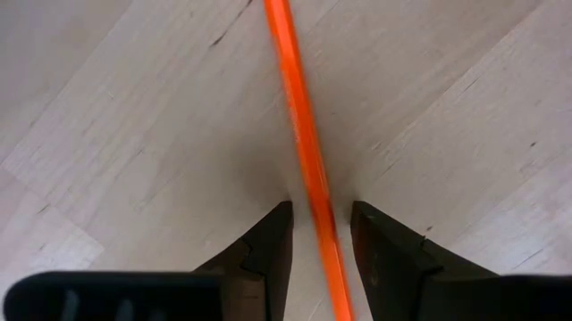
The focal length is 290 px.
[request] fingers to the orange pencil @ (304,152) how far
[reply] 3.2 centimeters
